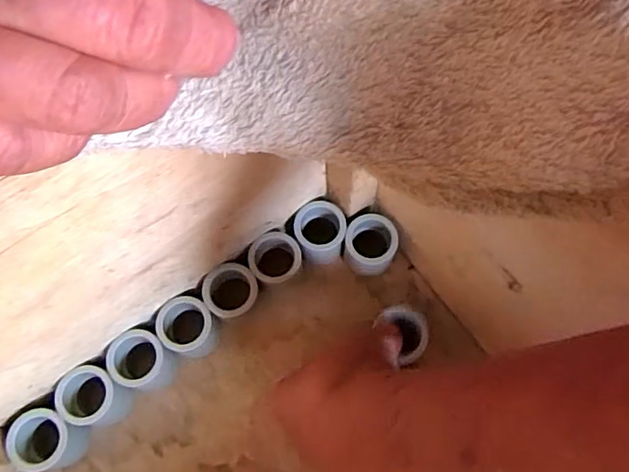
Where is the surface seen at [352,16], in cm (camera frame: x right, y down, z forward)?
(1.0, -5.9, 15.2)

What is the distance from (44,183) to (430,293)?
0.250 metres

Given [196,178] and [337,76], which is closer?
[337,76]

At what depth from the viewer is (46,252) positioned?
0.203 m

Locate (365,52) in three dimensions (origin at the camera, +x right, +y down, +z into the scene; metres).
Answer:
(0.015, -0.053, 0.161)

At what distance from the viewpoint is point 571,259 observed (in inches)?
8.16

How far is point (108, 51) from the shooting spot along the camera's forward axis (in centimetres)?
11.4

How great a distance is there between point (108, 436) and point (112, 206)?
19.2cm

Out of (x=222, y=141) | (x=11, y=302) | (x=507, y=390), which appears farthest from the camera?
(x=11, y=302)

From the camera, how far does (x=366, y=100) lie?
0.169 meters

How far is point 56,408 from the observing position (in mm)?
308

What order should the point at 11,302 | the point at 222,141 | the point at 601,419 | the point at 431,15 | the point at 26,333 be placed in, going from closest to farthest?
the point at 601,419 → the point at 431,15 → the point at 222,141 → the point at 11,302 → the point at 26,333

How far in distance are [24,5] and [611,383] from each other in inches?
5.12

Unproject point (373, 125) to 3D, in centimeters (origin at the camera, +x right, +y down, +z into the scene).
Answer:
(1.8, -3.4, 17.2)

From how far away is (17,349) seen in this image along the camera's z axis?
25.2 cm

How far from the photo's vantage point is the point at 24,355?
26.0cm

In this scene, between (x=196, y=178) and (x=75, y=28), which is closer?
(x=75, y=28)

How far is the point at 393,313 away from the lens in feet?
1.047

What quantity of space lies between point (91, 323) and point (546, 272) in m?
0.216

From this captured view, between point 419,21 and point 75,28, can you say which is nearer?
point 75,28

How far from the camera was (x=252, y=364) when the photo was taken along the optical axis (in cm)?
35.0

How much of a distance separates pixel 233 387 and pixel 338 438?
0.590ft

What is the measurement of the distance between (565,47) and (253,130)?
8.9 cm
